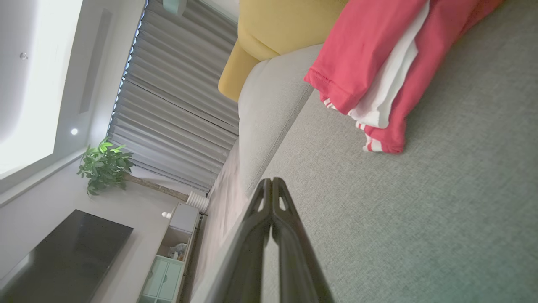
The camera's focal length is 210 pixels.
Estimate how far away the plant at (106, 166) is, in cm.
299.7
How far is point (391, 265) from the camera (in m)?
0.136
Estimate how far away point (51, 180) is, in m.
2.584
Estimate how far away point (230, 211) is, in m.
2.074
